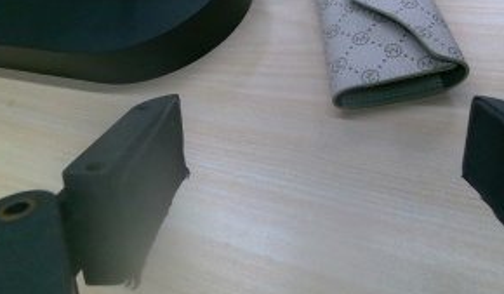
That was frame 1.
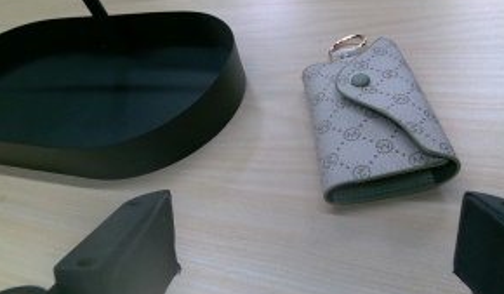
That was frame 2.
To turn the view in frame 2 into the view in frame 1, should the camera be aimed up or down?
down
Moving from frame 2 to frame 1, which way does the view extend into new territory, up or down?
down
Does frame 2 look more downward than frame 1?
no
